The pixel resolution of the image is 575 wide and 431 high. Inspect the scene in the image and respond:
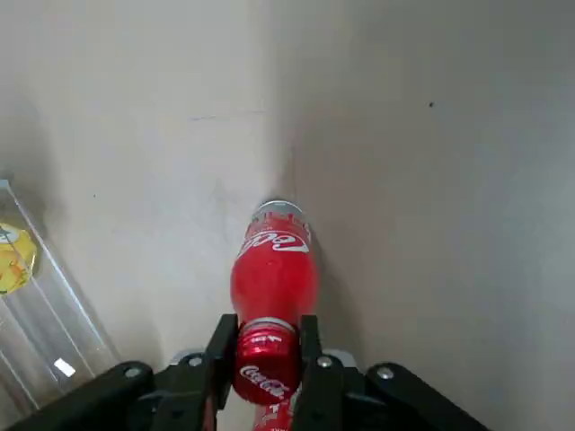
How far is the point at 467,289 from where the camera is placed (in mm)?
311

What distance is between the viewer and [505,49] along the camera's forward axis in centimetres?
26.2

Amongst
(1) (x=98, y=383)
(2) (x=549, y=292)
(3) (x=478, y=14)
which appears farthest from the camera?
(2) (x=549, y=292)

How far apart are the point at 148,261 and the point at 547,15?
0.380m

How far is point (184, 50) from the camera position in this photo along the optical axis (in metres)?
0.278

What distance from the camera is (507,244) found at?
0.979 ft

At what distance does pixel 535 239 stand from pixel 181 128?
12.44 inches

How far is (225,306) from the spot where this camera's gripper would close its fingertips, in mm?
187

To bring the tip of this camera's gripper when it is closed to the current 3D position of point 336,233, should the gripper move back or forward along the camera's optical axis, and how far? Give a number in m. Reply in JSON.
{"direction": "forward", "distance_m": 0.150}

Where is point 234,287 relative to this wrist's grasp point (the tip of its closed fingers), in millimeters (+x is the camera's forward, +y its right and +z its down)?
(19, -19, -17)

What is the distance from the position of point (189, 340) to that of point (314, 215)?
0.583 ft

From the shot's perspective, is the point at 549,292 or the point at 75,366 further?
the point at 75,366

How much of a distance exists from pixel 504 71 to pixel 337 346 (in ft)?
0.896

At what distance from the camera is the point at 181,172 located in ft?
0.995

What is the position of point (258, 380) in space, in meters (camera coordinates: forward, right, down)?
(0.125, -0.011, 0.058)

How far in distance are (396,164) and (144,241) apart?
0.770 ft

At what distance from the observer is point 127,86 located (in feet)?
0.946

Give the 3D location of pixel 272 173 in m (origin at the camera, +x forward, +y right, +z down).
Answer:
(0.298, -0.014, -0.040)

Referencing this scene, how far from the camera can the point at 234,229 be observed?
31.2 cm

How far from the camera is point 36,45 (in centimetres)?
28.5

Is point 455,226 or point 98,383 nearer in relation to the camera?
point 98,383

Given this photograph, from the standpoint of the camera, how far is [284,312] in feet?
0.482

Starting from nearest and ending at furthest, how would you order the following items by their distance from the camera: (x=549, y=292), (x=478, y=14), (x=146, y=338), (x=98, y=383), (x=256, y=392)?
(x=98, y=383) → (x=256, y=392) → (x=478, y=14) → (x=549, y=292) → (x=146, y=338)

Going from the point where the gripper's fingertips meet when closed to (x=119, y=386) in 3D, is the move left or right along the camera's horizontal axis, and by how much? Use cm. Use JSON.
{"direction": "left", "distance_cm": 3.9}

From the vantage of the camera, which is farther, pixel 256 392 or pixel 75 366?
pixel 75 366

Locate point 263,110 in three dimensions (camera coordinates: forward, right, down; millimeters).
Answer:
(285, -21, -90)

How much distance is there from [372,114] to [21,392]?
460 millimetres
